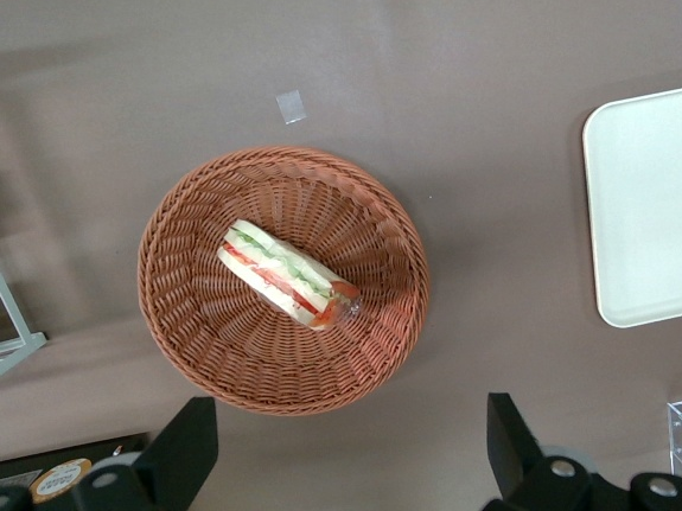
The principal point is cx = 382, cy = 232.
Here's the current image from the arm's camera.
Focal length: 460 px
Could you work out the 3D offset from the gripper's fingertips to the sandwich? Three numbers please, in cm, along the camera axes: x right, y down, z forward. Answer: (-7.5, -1.2, 26.0)
